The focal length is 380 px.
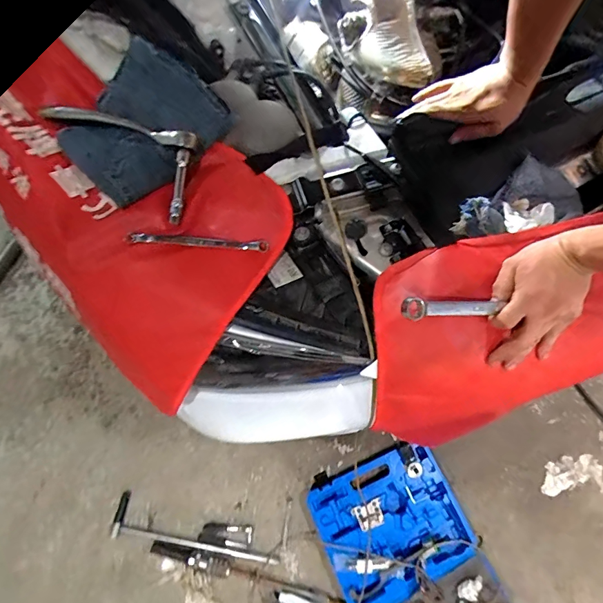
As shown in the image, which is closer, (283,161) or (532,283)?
(532,283)

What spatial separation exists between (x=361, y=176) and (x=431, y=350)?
0.247 metres

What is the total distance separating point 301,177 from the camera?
1.732 feet

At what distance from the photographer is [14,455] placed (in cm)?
117.6

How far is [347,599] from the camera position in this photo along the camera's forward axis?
1.043 m

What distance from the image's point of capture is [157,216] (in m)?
0.474

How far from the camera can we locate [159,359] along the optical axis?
505 millimetres

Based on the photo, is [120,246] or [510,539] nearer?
[120,246]

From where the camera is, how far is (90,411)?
1.267 metres

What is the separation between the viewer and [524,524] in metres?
1.163

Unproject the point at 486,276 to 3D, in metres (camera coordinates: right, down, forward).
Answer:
(0.225, -0.031, 0.467)

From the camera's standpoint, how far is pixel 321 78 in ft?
2.437

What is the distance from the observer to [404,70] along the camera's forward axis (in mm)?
627

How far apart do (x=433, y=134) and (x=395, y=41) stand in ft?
0.706

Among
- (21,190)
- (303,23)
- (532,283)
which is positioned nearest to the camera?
(532,283)

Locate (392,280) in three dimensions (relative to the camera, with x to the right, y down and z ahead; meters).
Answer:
(0.117, -0.027, 0.495)

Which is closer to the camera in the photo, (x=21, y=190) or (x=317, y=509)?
(x=21, y=190)

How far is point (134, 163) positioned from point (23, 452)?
1.172 m

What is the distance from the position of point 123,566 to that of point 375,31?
1431 millimetres

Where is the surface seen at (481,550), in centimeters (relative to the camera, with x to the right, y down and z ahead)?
(51.8, 71.7, 110.7)

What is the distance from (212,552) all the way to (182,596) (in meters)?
0.134

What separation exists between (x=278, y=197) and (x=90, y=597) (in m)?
1.261

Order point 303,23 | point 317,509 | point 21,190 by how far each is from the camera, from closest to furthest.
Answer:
point 21,190 → point 303,23 → point 317,509
